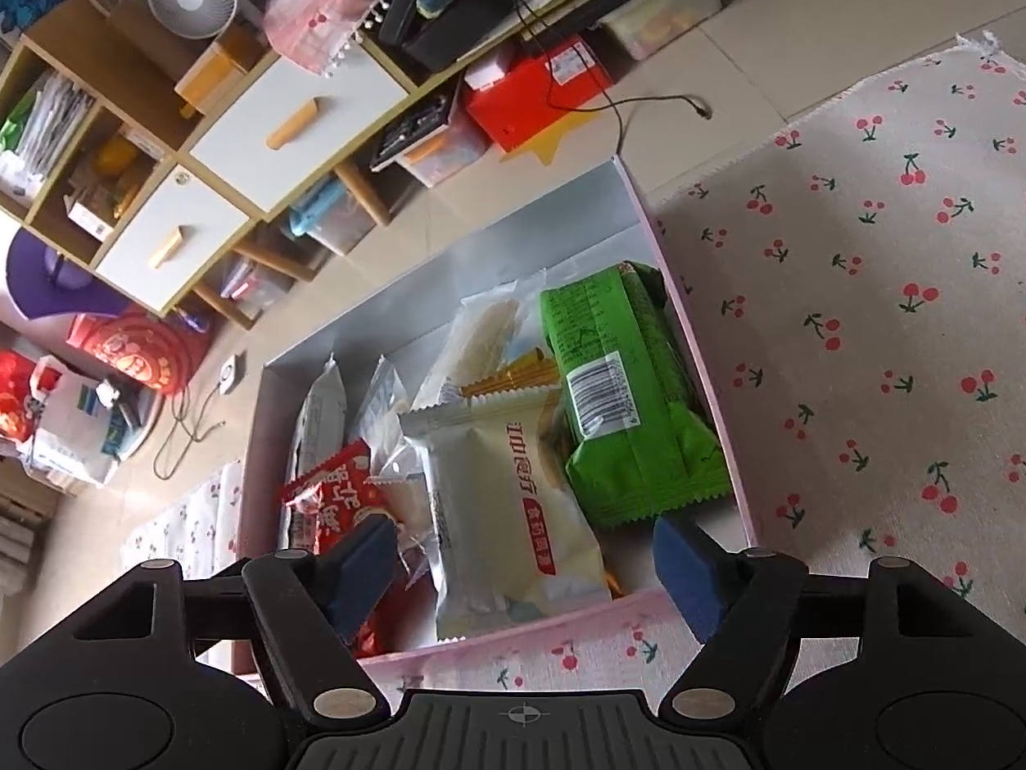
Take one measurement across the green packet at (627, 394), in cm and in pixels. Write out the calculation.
Actual size ~ 4.3 cm
Edges: (568, 415), (685, 374)
Size in pixels = sqrt((685 - 568)**2 + (415 - 374)**2) = 124 px
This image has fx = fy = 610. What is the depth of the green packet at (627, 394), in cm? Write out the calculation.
Depth = focal length * actual size / size in pixels = 610 * 4.3 / 124 = 21.2 cm
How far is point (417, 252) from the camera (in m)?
1.04
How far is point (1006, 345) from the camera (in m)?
0.17
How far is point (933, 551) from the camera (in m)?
0.16
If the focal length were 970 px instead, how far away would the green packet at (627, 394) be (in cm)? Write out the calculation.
Depth = focal length * actual size / size in pixels = 970 * 4.3 / 124 = 33.6 cm
